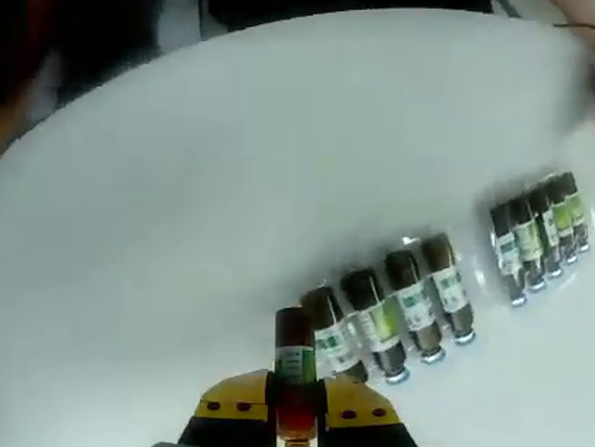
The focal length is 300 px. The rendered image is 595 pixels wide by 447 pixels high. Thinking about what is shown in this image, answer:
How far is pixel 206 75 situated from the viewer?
17.5cm

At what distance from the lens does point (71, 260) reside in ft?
0.507

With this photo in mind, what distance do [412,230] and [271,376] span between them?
11.8 cm

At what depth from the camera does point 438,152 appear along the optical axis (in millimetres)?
179

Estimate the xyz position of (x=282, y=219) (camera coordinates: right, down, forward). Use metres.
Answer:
(-0.008, -0.002, 0.167)

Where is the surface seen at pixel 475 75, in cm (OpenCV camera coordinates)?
(14.3, -12.1, 19.1)

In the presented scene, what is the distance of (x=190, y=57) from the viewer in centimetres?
17.6

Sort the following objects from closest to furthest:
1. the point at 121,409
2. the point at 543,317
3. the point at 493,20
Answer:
the point at 121,409, the point at 543,317, the point at 493,20

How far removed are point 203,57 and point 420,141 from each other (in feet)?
0.515

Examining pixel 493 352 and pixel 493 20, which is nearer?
pixel 493 352

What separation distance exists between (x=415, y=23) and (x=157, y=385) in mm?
326

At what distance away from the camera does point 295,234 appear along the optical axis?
6.57 inches

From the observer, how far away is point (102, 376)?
0.488 feet

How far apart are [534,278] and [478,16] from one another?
25.0cm

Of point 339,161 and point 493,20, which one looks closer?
point 339,161

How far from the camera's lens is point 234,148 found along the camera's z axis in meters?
0.170

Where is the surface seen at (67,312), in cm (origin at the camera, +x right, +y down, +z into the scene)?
(-15.4, 5.8, 14.9)

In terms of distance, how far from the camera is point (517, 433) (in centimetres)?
15.9

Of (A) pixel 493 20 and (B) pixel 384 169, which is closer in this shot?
(B) pixel 384 169

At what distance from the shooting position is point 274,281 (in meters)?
0.163

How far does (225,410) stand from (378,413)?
47 millimetres

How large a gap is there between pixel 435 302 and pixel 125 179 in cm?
20.5

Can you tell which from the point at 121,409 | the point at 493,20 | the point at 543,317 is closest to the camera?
the point at 121,409
